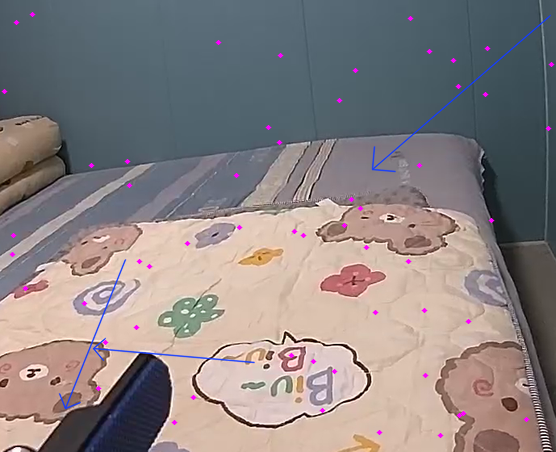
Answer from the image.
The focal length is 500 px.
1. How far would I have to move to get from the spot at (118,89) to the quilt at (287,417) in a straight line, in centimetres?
191 centimeters
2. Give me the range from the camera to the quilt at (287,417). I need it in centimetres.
45 centimeters
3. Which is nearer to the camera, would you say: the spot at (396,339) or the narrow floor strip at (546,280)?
the spot at (396,339)
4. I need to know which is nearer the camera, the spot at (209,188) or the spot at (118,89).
the spot at (209,188)
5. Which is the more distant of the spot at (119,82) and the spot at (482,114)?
the spot at (119,82)
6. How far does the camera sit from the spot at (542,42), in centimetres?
150 centimeters
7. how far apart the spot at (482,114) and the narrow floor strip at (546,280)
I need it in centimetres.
64 centimeters
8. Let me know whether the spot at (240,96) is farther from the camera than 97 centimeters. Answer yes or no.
yes
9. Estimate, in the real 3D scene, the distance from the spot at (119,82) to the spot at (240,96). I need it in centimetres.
58 centimeters
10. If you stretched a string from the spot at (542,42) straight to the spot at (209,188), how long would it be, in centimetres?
126 centimeters
